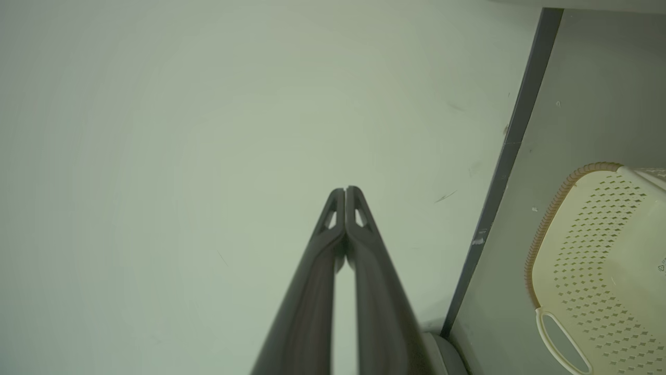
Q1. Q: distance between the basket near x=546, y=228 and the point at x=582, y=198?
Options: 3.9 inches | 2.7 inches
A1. 2.7 inches

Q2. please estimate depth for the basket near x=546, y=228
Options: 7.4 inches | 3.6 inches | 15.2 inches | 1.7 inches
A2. 15.2 inches

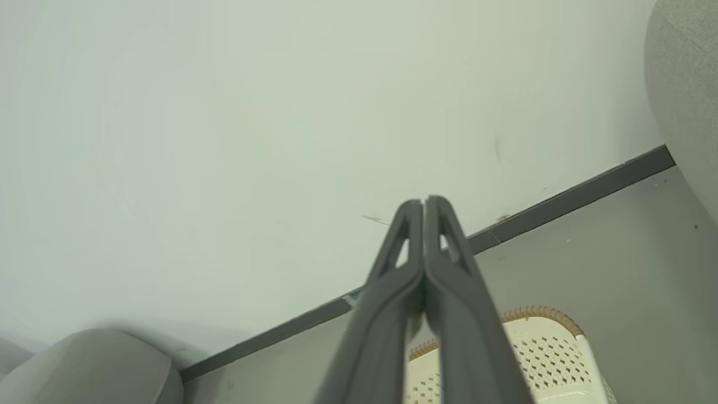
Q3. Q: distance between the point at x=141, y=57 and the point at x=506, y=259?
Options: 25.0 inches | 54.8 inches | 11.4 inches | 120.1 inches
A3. 25.0 inches

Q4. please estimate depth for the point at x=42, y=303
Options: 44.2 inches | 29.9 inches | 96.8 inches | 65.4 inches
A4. 44.2 inches

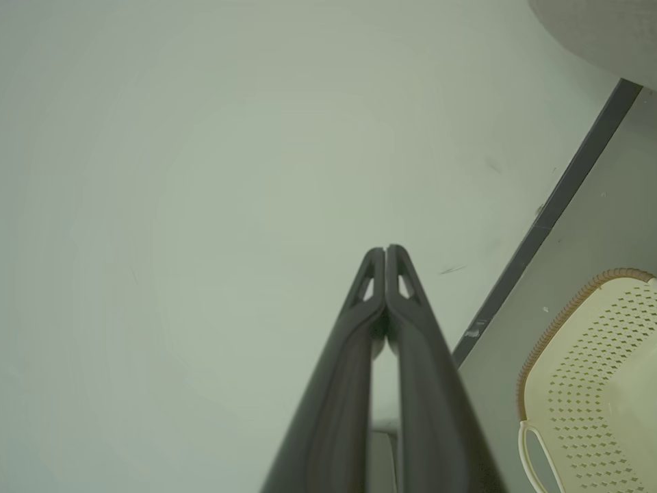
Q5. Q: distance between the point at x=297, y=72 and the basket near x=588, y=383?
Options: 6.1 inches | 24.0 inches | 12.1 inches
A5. 24.0 inches

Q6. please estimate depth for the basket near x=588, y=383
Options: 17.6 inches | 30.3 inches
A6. 17.6 inches

